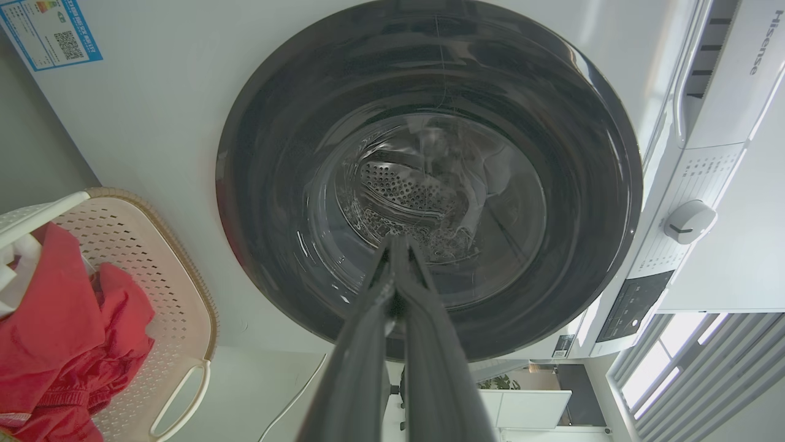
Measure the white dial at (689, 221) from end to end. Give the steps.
Physical size ≈ 4.6 cm
Opposite edges: (677, 207), (701, 235)
Size in pixels = √((701 - 677)² + (235 - 207)²) = 37 px
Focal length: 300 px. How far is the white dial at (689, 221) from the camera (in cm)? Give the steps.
Depth = focal length × physical size / size in pixels = 300 × 4.6 / 37 = 37.3 cm
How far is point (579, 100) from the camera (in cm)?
26.3
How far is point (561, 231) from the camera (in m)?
0.341
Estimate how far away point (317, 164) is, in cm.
34.5
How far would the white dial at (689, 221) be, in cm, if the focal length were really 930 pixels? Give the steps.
Depth = focal length × physical size / size in pixels = 930 × 4.6 / 37 = 115.6 cm
